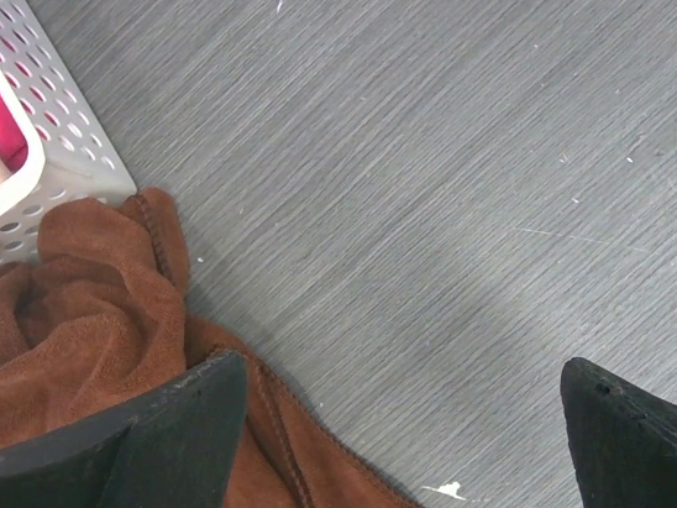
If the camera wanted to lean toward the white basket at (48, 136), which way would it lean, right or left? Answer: left
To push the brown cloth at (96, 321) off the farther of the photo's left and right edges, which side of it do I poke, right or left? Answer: left
